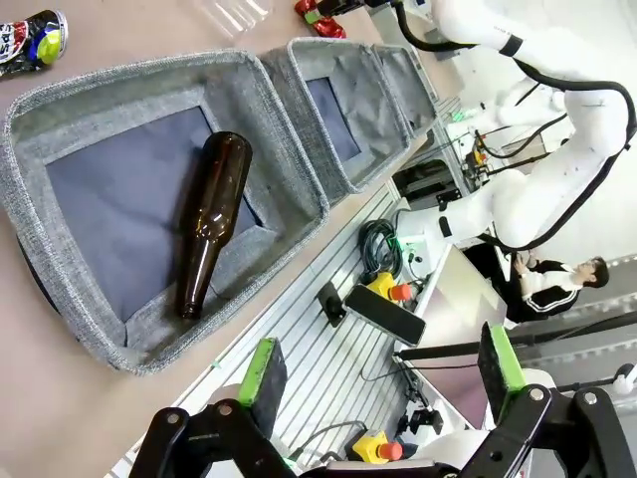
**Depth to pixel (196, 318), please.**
312 mm.

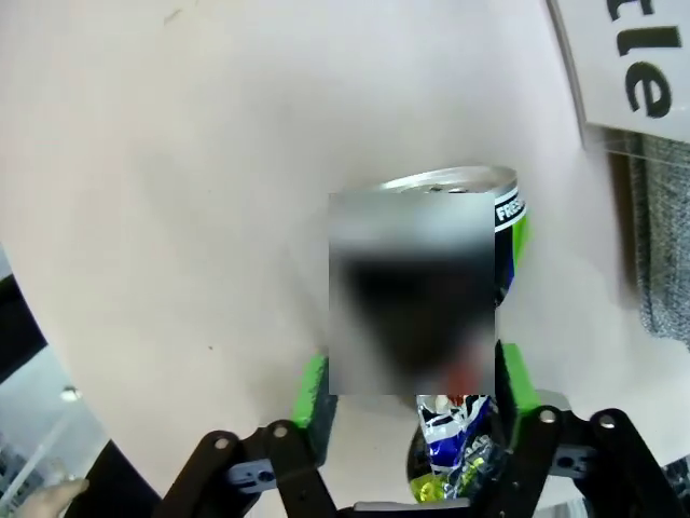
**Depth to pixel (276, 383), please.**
178 mm.

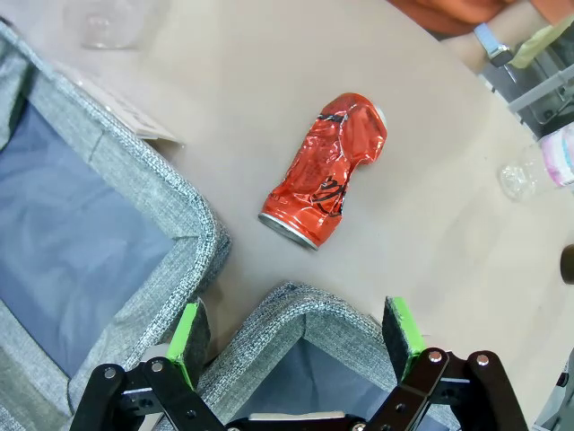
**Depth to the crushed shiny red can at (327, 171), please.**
233 mm.

